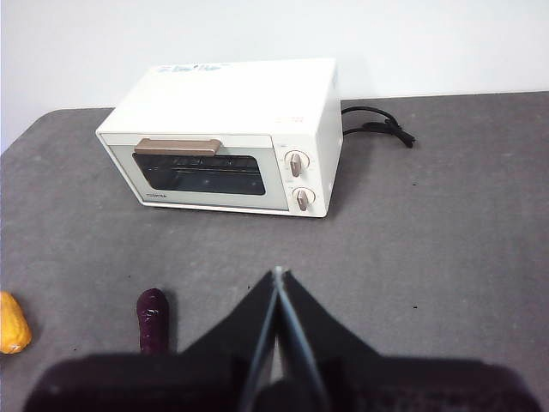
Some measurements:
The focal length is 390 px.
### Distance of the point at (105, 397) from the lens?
approximately 52 millimetres

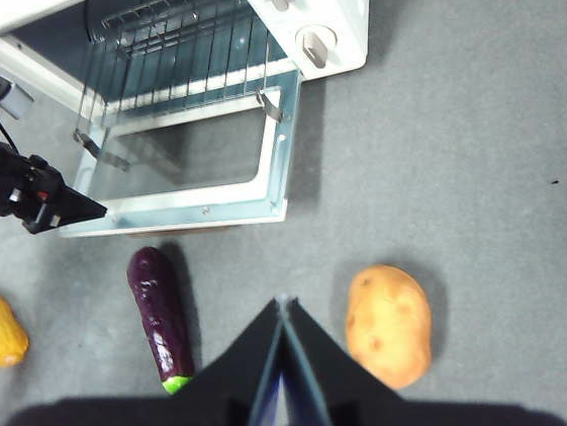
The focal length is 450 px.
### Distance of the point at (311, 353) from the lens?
approximately 95 millimetres

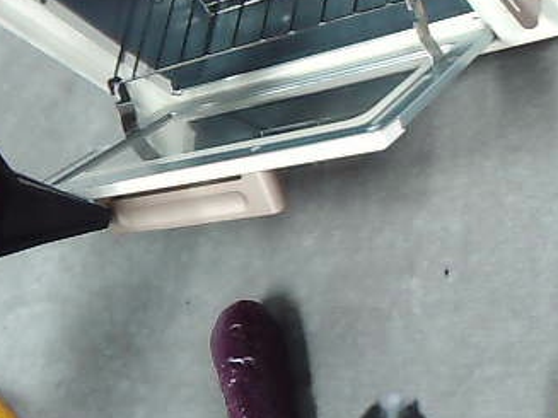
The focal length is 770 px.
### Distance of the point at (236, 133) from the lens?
approximately 592 millimetres

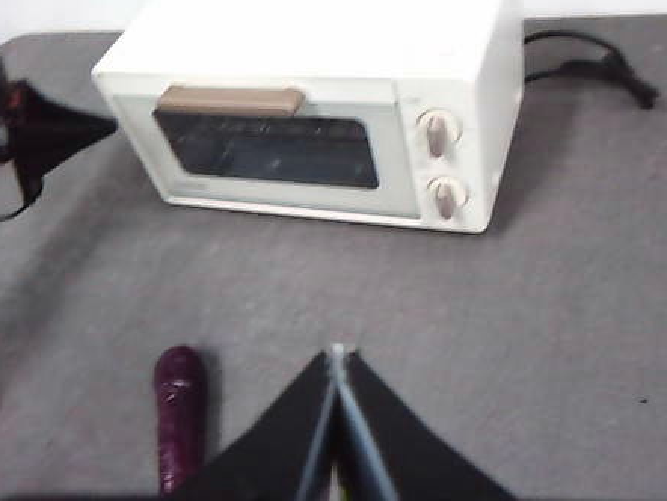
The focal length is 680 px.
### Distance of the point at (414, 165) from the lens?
approximately 596 millimetres

